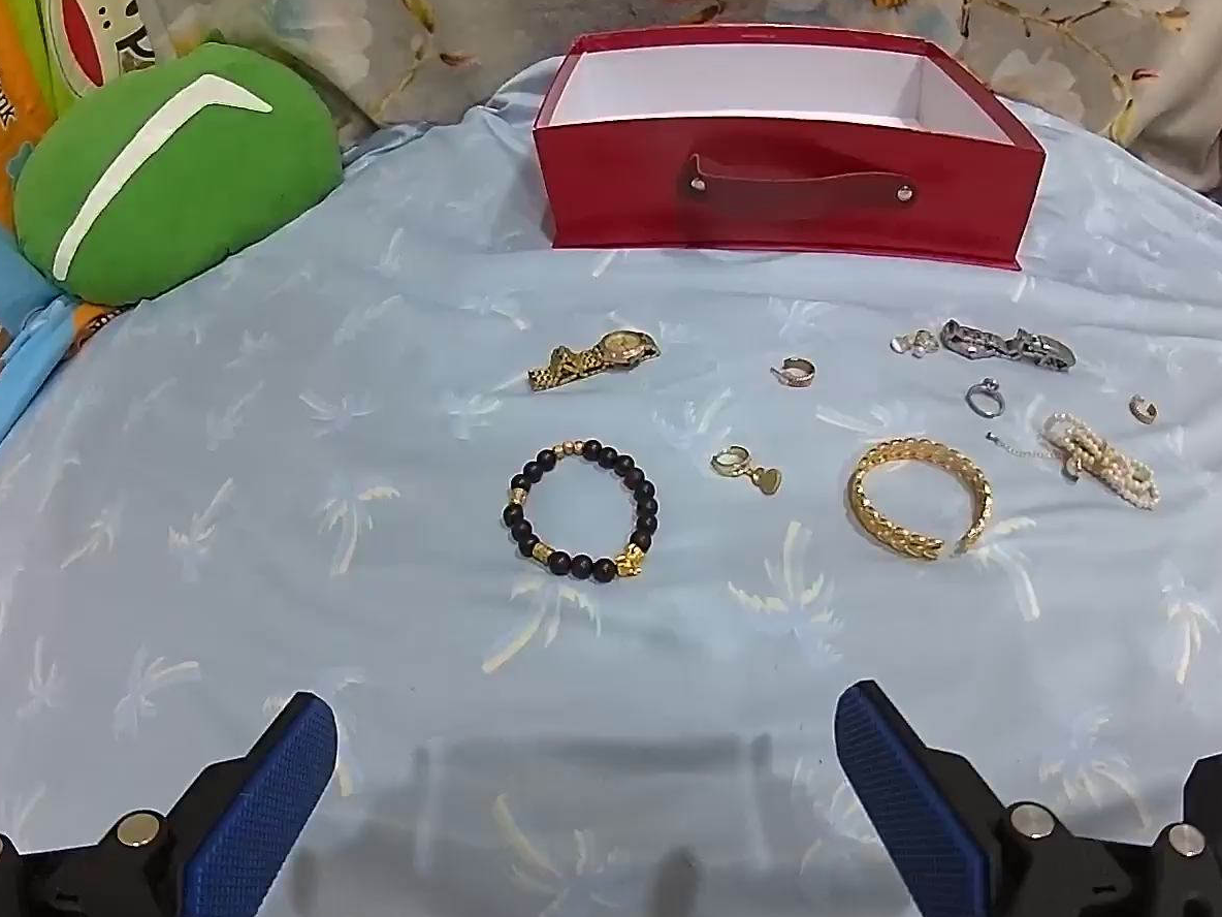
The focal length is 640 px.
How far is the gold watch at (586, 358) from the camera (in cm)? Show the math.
Actual size ≈ 6.4 cm
Edge pixels: (528, 373), (656, 342)
Size in pixels = √((656 − 528)² + (373 − 342)²) = 132 px
Distance from the camera = focal length × actual size / size in pixels = 640 × 6.4 / 132 = 31.0 cm
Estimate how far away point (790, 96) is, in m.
0.476
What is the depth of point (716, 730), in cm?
18.3
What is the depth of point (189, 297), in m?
0.464
